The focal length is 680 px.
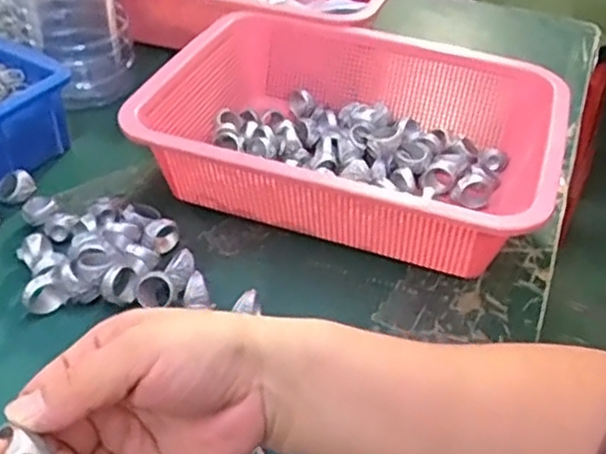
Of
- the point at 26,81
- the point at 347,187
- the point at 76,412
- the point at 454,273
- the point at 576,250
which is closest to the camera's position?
the point at 76,412

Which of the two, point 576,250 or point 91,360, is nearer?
point 91,360

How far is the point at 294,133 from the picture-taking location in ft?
1.796

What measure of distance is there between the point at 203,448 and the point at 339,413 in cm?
6.0

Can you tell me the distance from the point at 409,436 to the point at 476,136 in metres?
0.343

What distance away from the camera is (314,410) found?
0.960 ft

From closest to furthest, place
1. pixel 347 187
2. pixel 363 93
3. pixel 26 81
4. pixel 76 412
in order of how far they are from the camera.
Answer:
pixel 76 412 → pixel 347 187 → pixel 26 81 → pixel 363 93

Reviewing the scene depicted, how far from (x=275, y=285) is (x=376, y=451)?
0.587ft

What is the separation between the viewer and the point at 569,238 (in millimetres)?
1703

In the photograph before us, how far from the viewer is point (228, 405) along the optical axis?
28.2 centimetres

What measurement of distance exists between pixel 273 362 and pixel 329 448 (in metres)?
0.049

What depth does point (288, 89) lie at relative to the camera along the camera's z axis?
61.5 cm

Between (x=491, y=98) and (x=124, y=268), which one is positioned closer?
(x=124, y=268)

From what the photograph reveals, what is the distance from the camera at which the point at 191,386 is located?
269 millimetres

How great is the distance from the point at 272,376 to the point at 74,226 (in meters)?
0.256

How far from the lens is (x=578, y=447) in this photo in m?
0.301

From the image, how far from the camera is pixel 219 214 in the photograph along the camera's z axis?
1.682 ft

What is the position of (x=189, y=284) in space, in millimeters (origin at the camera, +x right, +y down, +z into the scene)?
(-73, 37, 439)

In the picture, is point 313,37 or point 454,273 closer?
point 454,273

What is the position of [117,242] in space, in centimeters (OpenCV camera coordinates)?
(-12.7, 1.1, 46.9)

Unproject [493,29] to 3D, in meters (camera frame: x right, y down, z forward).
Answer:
(0.228, -0.237, 0.799)

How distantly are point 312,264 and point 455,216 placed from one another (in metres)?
0.119

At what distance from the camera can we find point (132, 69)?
2.157 feet
